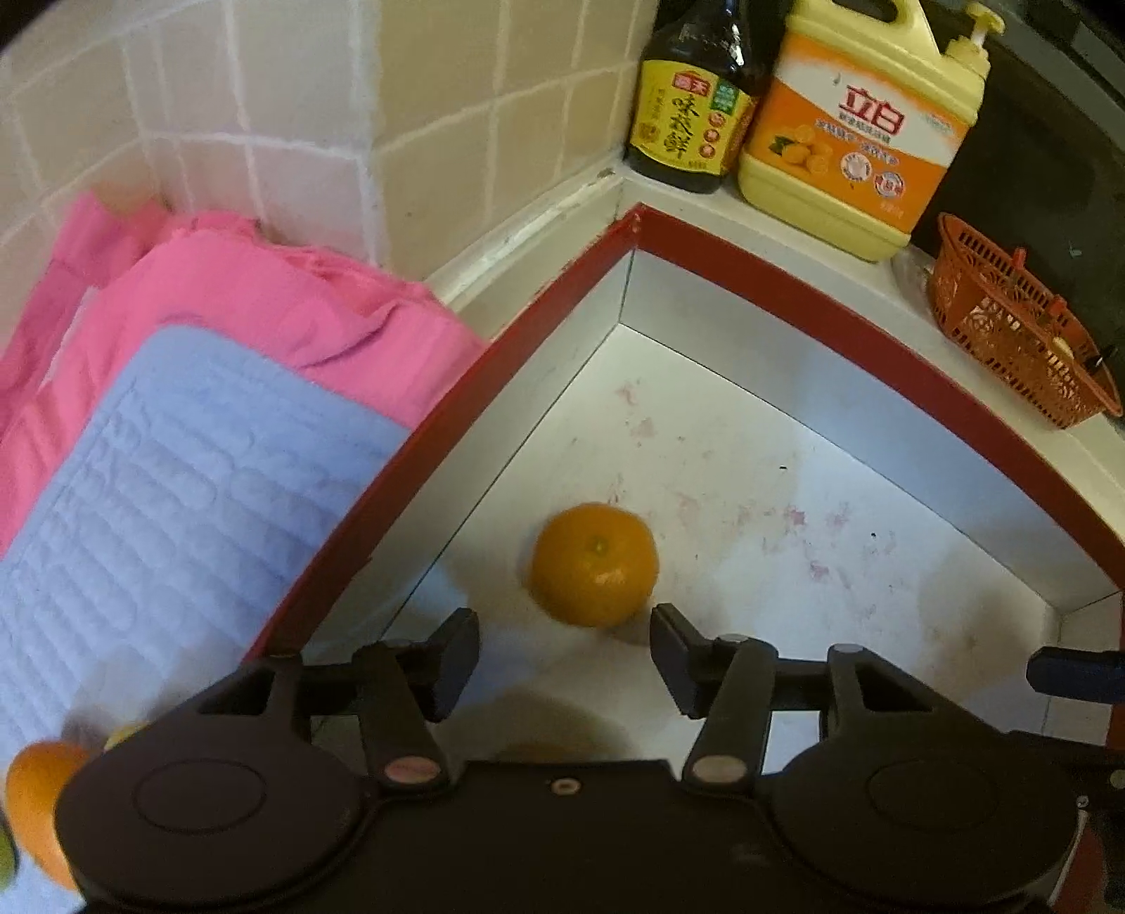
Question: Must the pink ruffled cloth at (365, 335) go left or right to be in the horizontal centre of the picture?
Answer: right

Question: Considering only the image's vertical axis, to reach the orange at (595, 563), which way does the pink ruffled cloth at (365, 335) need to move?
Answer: down

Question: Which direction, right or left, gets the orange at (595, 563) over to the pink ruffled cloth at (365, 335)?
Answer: left

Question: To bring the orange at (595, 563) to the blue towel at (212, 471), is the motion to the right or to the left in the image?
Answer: left

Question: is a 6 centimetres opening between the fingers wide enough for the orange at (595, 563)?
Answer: yep

